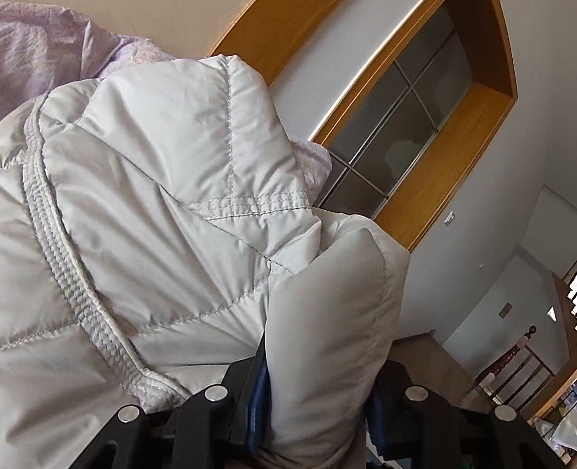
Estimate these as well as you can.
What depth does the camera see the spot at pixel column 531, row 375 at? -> 245.8 centimeters
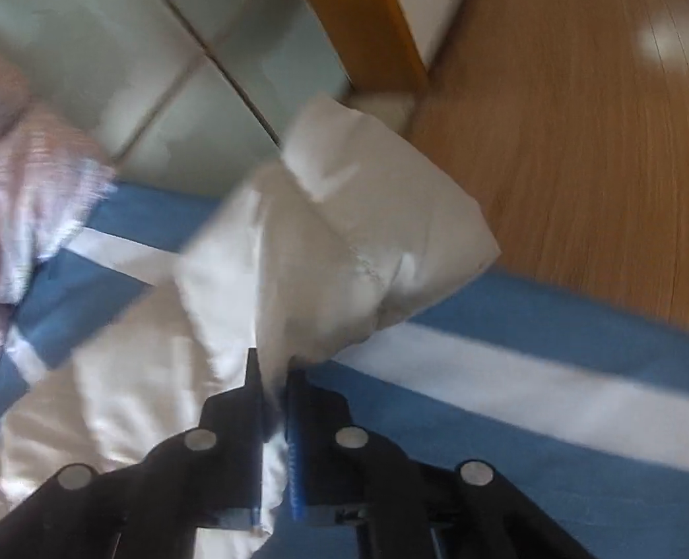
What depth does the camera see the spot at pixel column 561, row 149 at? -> 101.8 centimeters
